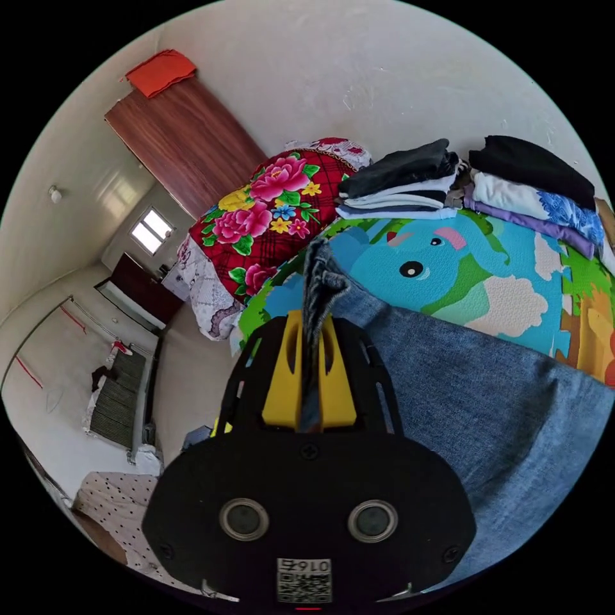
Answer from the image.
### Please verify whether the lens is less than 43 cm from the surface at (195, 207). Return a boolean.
false

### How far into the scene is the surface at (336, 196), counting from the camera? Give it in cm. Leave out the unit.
64.7

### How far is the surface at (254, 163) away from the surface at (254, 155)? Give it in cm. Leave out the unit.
7.5

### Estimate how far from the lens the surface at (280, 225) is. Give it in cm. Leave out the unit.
63.7

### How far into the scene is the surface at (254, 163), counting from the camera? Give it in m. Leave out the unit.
1.142

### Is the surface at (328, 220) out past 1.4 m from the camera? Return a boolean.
false

